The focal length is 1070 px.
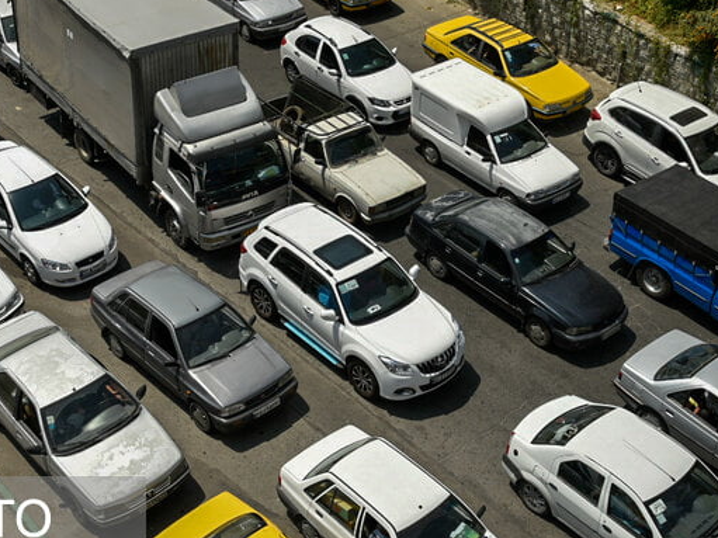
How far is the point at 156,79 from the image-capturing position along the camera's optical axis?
61.8 feet

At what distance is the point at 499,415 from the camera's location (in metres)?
16.9

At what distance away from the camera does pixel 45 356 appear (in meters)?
15.7

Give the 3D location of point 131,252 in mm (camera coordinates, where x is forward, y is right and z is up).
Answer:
(20122, -4262, 314)

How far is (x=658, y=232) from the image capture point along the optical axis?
60.4 ft

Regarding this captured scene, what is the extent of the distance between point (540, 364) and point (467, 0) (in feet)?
43.8

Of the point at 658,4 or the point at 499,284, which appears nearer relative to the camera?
the point at 499,284

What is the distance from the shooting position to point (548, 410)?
15.6 metres

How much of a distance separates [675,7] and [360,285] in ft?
38.1

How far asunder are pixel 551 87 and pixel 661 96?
2.57m

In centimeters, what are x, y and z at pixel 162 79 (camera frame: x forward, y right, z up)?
(1888, -346, 333)

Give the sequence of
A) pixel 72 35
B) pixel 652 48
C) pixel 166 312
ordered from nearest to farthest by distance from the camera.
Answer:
pixel 166 312 < pixel 72 35 < pixel 652 48

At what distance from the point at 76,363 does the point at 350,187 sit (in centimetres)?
668

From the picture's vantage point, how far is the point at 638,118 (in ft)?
70.1

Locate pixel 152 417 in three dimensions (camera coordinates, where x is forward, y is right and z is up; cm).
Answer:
(1552, -298, -215)

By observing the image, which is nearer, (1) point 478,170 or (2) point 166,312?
(2) point 166,312

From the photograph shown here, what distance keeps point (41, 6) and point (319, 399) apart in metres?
9.76

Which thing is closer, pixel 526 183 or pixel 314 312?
pixel 314 312

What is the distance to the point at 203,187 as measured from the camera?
18.9 m

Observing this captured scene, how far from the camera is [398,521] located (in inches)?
531

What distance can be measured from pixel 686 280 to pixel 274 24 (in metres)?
12.4

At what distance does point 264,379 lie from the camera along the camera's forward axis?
636 inches

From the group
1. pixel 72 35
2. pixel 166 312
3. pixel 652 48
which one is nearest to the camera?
pixel 166 312
